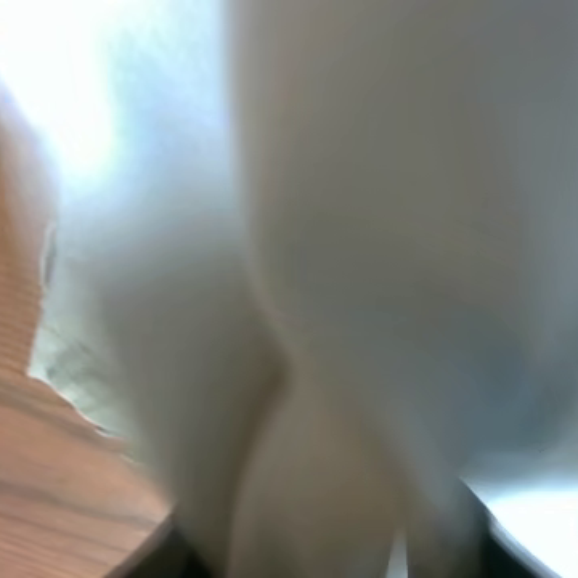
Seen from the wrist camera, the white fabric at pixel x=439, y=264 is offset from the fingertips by 64 millimetres right.
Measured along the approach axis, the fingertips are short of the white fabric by 180 millimetres.
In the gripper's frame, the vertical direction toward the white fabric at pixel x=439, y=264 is down.
